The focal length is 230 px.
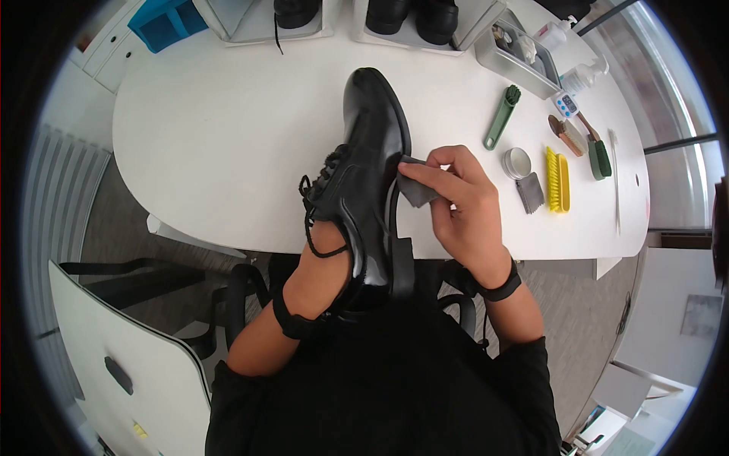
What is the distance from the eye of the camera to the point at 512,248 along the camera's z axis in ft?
1.20

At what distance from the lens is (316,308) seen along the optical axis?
0.23 meters

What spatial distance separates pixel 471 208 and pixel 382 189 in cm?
8.9

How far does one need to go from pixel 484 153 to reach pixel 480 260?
235 millimetres

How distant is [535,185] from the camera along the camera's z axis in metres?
0.36

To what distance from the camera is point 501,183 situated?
36.5cm

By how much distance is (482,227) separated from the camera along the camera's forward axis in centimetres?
19.8

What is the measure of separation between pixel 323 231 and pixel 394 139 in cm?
12.0

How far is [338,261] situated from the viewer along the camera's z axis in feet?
0.71

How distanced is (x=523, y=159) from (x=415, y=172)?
0.28 metres

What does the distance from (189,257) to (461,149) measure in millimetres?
1259

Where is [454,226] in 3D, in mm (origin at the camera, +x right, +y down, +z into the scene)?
(78, -9, 217)

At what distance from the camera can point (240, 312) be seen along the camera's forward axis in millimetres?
388

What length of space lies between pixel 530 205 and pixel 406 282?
11.58 inches

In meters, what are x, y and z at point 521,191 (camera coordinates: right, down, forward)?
(0.268, -0.081, 0.360)

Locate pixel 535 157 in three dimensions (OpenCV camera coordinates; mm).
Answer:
(332, -162, 376)

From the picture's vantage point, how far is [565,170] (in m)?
0.37

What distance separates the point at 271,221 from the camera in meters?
0.29
